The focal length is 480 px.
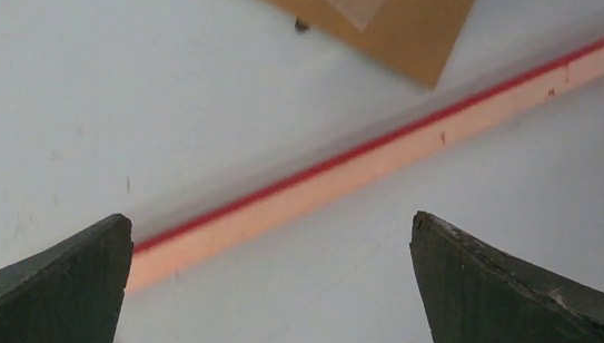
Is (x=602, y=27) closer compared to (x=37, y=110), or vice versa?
(x=37, y=110)

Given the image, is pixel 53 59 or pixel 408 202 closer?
pixel 53 59

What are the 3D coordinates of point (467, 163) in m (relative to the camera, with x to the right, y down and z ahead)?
(0.101, -0.005, 0.300)

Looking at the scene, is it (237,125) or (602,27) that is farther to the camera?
(602,27)

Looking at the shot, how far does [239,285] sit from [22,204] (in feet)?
0.396

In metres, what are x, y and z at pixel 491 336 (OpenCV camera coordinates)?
(0.038, 0.033, 0.099)

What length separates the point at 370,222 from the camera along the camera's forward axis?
286 millimetres

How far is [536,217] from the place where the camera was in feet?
1.056

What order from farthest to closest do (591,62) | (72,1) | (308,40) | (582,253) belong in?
(582,253) → (591,62) → (308,40) → (72,1)

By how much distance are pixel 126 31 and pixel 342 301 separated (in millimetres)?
193

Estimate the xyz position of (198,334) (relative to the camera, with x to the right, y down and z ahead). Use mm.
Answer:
(-58, 91, 265)

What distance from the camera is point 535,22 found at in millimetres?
299

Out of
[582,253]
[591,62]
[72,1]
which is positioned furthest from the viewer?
[582,253]

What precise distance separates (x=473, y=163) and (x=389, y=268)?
0.083 meters

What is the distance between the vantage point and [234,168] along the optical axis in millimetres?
257

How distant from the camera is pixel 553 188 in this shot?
32.2cm

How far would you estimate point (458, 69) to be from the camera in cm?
28.8

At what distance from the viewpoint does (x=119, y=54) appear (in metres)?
0.231

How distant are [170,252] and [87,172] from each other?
0.192 feet

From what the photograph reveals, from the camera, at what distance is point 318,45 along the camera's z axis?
0.261m

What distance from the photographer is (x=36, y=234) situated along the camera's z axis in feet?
0.761

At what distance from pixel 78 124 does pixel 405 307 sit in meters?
0.218

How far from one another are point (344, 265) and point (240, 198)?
76 millimetres
